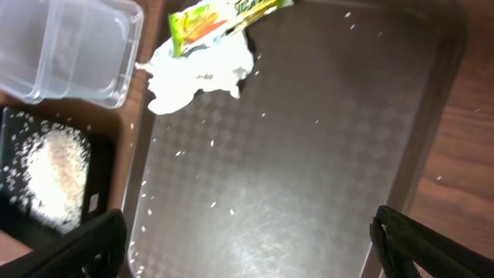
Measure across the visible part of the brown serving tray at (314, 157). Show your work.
True size ≈ 32.3 cm
Edge pixels: (137, 139), (431, 139)
Size in pixels = 431 - 137 = 294 px
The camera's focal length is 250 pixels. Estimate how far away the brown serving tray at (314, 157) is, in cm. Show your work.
Distance from the camera = focal length * true size / size in pixels = 250 * 32.3 / 294 = 27.5 cm
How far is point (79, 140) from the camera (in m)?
0.362
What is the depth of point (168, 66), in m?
0.278
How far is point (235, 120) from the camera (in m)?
0.280
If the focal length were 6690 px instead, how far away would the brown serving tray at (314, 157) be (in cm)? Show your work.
Distance from the camera = focal length * true size / size in pixels = 6690 * 32.3 / 294 = 735.0 cm
